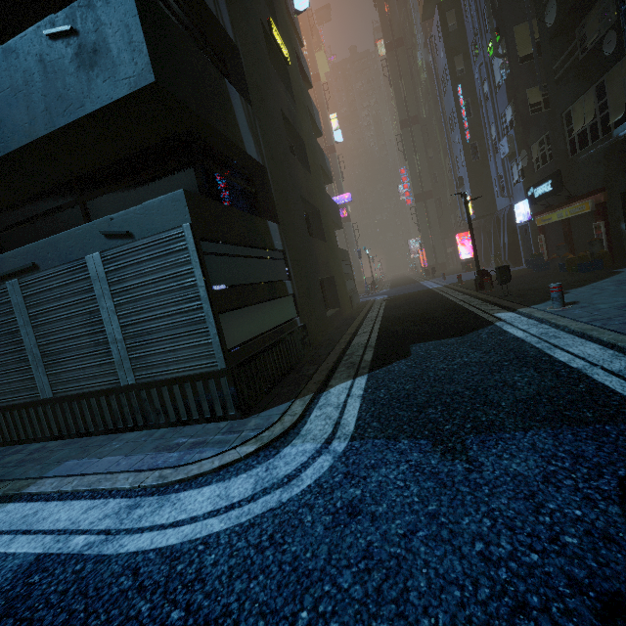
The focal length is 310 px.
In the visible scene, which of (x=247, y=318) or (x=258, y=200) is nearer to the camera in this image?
(x=247, y=318)

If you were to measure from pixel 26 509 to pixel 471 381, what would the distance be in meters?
5.73

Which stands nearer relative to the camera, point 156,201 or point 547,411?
point 547,411

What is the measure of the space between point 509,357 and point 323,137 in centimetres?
4285

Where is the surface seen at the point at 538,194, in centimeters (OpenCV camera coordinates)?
(1067, -562, 1481)

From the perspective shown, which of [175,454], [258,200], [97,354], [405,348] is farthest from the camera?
[258,200]

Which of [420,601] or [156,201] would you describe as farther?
[156,201]

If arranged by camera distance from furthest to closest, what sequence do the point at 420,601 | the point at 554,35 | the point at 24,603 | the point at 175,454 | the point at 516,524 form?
1. the point at 554,35
2. the point at 175,454
3. the point at 24,603
4. the point at 516,524
5. the point at 420,601

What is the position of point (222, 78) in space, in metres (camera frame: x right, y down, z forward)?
(-1.91, -4.95, 6.62)

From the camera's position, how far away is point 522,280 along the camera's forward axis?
1326cm

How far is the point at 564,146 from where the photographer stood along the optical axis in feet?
43.8

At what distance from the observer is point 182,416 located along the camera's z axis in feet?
16.4

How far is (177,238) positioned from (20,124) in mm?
3422

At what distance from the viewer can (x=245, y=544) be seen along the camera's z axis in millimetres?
2346

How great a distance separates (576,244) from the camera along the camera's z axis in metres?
13.9

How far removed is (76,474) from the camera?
4141 millimetres

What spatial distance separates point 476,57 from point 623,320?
24245mm

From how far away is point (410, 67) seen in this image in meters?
37.5

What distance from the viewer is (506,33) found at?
642 inches

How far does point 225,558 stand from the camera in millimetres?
2260

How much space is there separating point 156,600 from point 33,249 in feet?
19.1

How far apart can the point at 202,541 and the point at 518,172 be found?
74.3ft

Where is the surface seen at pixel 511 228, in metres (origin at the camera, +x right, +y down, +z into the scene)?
(12.68, -5.41, 20.03)
